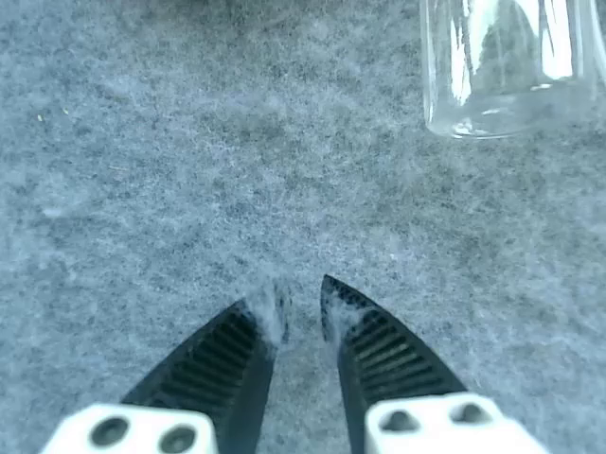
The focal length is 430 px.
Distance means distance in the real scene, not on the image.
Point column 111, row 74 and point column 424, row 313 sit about 4.9 in from each other.
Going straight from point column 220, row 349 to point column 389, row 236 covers 2.5 in.
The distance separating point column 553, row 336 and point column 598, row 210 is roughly 1.6 in.
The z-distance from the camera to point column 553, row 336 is 5.2 in.
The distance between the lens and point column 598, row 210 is 5.2 in.
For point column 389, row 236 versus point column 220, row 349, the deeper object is point column 389, row 236.
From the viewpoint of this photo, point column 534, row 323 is 5.2 in away.
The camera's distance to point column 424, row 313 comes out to 5.2 in.
